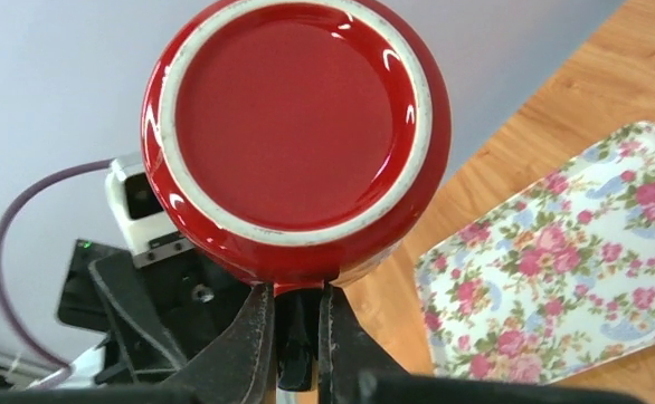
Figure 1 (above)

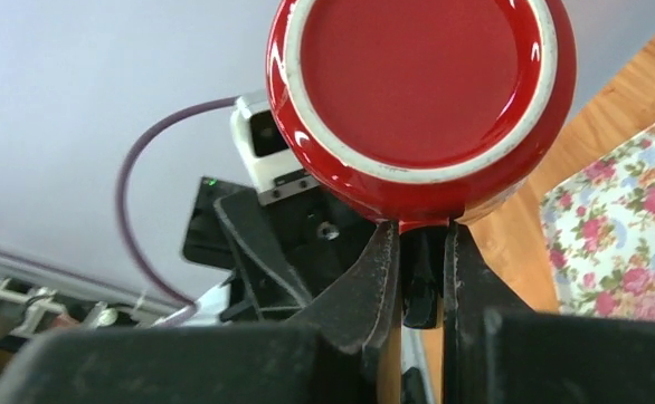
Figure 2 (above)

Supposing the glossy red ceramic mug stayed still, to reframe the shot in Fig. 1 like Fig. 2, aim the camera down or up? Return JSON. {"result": "down"}
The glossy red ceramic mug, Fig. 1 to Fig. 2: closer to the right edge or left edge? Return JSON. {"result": "right edge"}
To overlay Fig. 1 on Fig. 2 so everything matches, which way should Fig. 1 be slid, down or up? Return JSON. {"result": "up"}
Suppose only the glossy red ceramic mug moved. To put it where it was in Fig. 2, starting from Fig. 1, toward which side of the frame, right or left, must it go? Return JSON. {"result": "right"}
